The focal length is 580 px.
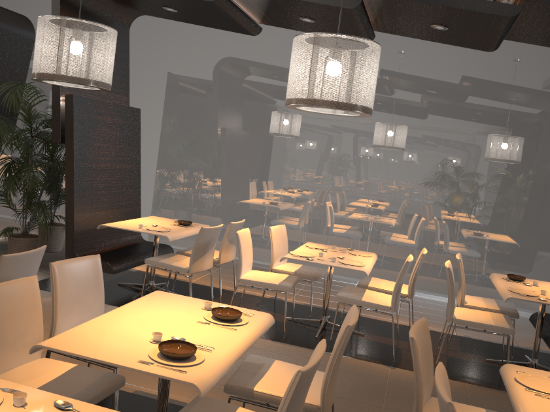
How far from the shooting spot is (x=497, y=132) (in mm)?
7407

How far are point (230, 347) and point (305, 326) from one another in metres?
3.09

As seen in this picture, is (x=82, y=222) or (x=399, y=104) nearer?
(x=82, y=222)

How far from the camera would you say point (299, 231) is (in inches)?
320

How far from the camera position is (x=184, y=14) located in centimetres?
613

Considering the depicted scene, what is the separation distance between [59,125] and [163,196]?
311 centimetres

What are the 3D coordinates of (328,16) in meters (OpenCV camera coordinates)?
(0.50, -1.76, 5.30)

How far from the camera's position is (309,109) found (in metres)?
4.41

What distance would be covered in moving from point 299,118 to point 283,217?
1.41 metres

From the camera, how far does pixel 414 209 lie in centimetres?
772

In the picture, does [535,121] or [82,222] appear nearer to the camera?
[82,222]

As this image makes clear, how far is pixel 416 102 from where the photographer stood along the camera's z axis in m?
7.62

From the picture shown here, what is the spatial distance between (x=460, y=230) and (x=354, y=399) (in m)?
4.04

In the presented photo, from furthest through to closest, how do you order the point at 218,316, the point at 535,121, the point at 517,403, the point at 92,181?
1. the point at 535,121
2. the point at 92,181
3. the point at 218,316
4. the point at 517,403

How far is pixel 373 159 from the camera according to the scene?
7.80m

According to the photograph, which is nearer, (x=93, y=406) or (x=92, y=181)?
(x=93, y=406)

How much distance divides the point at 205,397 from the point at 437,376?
3.53 ft

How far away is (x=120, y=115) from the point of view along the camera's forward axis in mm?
6407

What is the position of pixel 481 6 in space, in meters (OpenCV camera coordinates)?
(1.64, -1.59, 4.58)

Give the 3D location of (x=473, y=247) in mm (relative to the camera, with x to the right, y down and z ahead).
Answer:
(2549, 532, 7564)

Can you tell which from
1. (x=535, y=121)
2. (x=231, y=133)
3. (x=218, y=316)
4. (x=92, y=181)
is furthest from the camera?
(x=231, y=133)

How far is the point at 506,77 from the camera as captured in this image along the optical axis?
7.34m

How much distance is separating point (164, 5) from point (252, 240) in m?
3.64
